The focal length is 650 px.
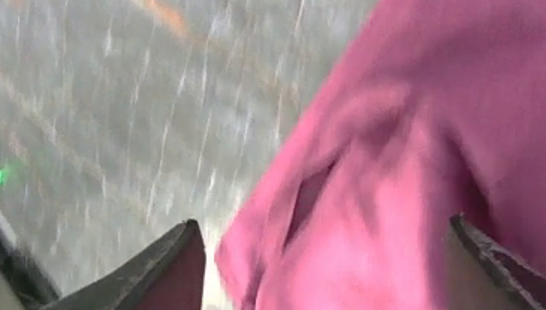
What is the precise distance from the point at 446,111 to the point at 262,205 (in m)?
0.078

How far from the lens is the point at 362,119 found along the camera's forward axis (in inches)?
7.58

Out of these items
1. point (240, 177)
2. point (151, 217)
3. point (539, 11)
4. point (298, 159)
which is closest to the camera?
point (539, 11)

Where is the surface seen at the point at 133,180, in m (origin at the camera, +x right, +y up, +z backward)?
(-0.056, -0.010, -0.268)

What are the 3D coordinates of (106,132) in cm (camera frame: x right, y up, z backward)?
(-6.7, 0.9, -27.1)

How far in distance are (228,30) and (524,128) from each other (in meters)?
0.102

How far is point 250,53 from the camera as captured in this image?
0.213m

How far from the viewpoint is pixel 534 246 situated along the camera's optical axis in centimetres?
16.9

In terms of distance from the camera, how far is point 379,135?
0.190 metres

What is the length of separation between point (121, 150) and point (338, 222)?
10.5 centimetres

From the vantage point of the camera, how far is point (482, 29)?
0.536 feet

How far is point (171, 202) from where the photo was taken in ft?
0.847

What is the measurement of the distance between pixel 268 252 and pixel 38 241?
15.1cm

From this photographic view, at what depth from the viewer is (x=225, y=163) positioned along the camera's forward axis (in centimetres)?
23.4

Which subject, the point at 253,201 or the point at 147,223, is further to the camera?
the point at 147,223

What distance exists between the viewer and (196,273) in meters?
0.142

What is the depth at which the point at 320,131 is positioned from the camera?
203 mm

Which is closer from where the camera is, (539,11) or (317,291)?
(539,11)

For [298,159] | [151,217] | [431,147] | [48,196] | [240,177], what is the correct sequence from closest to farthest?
[431,147] → [298,159] → [240,177] → [151,217] → [48,196]

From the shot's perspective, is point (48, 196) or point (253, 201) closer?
point (253, 201)

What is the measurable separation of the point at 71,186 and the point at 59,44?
0.209 feet

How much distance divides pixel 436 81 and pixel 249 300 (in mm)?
112

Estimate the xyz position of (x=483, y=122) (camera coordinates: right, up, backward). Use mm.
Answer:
(57, 9, -169)
